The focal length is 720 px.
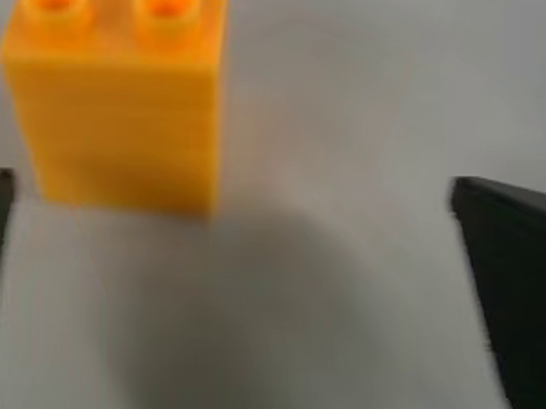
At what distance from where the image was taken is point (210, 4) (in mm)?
113

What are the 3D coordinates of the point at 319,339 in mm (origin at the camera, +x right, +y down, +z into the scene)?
(7, 21, 118)

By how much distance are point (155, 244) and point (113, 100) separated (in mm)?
29

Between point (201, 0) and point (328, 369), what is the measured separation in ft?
0.20

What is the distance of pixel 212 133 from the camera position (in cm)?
11.7

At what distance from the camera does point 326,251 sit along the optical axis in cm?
12.9

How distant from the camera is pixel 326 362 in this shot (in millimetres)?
116

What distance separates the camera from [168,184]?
126 mm

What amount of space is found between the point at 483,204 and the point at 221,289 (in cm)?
4.7

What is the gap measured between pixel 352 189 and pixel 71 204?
53mm

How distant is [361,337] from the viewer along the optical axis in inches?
4.66

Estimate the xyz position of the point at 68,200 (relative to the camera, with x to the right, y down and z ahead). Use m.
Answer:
(-0.038, -0.001, 0.131)

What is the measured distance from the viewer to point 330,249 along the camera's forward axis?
12.9 centimetres

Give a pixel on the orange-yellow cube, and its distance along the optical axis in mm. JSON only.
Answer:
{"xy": [122, 55], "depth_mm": 107}

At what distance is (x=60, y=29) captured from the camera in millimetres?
106
